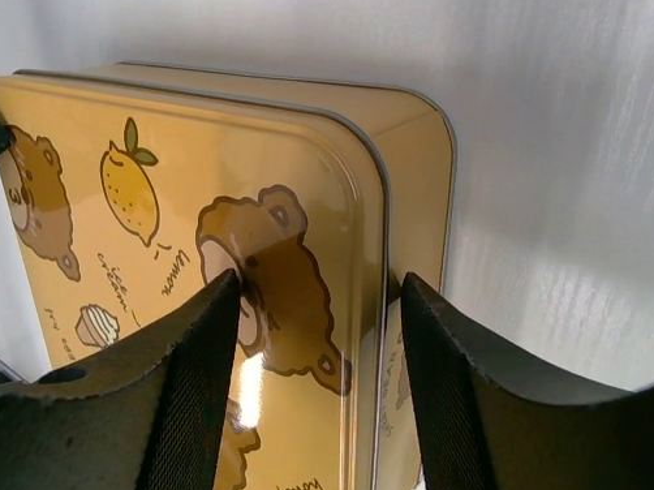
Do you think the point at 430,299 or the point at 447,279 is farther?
the point at 447,279

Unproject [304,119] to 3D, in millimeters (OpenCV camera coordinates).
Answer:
(-6, -32, 128)

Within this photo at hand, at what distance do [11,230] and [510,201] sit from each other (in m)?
0.361

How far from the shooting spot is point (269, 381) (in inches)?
6.26

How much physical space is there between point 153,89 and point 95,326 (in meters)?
0.105

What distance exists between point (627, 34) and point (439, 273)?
0.086 m

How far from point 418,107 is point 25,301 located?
1.253 ft

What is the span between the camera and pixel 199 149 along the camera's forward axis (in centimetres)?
14.1

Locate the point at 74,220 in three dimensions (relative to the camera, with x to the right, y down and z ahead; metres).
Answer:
(-0.095, -0.009, 0.192)

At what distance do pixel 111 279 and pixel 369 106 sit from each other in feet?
0.385

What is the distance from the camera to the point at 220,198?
0.143m

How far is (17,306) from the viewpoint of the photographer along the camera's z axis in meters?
0.420

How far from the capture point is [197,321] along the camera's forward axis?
105mm

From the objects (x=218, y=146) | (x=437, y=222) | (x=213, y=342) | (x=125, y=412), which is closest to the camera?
(x=125, y=412)

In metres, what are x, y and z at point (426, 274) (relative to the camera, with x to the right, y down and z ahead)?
(0.031, 0.009, 0.159)

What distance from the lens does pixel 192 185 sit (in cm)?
14.8

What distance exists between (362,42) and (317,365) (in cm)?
10.2

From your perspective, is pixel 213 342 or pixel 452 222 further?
pixel 452 222

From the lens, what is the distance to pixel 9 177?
211 millimetres

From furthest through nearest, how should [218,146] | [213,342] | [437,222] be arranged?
[437,222] → [218,146] → [213,342]

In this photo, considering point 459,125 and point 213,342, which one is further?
point 459,125

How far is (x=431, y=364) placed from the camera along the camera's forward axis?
103 mm

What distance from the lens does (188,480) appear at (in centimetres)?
8.9
